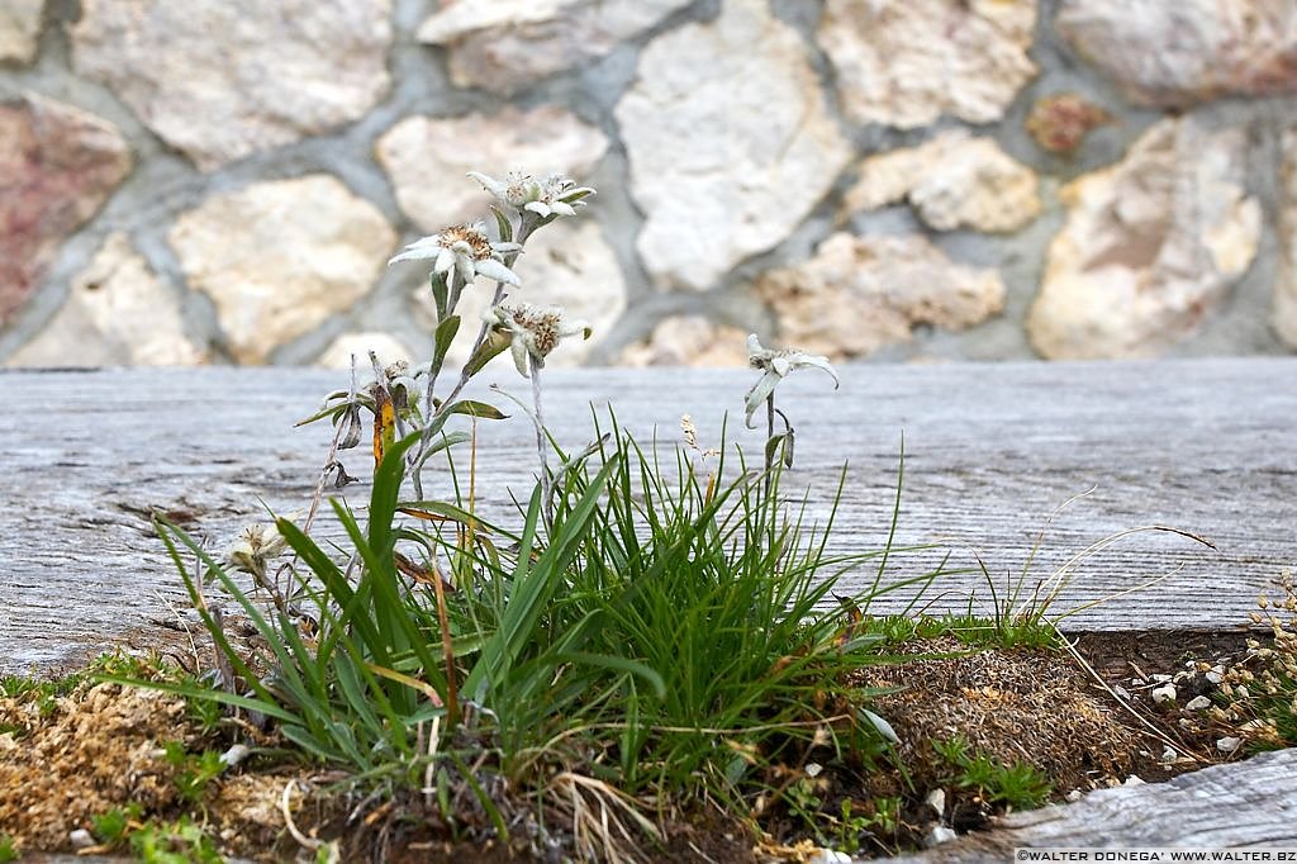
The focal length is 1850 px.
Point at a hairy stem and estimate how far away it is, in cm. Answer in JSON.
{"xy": [474, 350], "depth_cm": 63.6}
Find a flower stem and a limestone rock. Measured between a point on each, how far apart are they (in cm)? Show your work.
Flower stem: pixel (541, 446), depth ≈ 65.2 cm
Limestone rock: pixel (874, 293), depth ≈ 164.2 cm
Offset in the image plane ≈ 27.1 cm
Depth offset = 164.2 − 65.2 = 99.0 cm
Straight-line distance = √(offset in the image plane² + depth offset²) = √(27.1² + 99.0²) = 102.6 cm
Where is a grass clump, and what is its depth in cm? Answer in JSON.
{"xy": [563, 650], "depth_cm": 63.6}
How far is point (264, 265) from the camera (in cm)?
157.9
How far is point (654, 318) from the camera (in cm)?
165.1
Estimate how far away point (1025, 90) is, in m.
1.642
